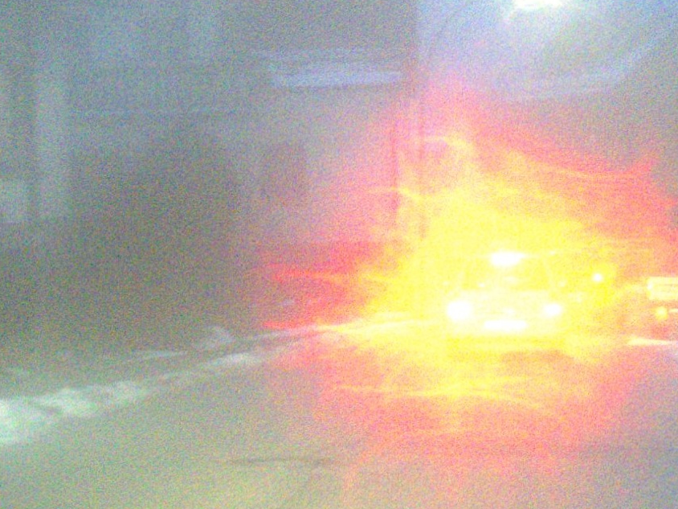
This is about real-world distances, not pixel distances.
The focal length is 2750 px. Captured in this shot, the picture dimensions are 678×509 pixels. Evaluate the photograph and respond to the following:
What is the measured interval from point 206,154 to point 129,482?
22.8 metres

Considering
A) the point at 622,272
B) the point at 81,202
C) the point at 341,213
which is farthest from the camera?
the point at 341,213

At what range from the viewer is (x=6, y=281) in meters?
27.4

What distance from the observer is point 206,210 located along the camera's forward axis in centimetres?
3700

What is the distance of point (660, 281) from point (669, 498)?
2869cm

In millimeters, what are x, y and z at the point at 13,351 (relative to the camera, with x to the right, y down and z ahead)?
(-3436, 1018, 28988)

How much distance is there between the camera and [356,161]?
56.0 meters

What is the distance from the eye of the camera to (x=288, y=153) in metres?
56.1

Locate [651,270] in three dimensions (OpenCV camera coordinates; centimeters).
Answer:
(510, 26, 4508)

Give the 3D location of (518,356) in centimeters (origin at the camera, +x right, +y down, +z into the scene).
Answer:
(237, 134, 3620)

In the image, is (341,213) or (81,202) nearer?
(81,202)

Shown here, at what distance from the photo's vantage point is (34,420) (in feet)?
71.8

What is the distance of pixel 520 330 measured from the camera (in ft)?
119

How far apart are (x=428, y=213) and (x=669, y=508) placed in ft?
131

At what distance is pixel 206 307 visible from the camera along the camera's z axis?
36.2m

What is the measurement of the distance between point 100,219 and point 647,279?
11906mm

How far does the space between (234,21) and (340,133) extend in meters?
3.11

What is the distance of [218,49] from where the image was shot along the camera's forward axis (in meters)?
56.1

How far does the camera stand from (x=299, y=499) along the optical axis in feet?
53.4

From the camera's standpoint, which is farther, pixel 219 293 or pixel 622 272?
pixel 622 272

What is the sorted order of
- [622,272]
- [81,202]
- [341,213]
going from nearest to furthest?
[81,202], [622,272], [341,213]

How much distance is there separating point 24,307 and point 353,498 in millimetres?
11474
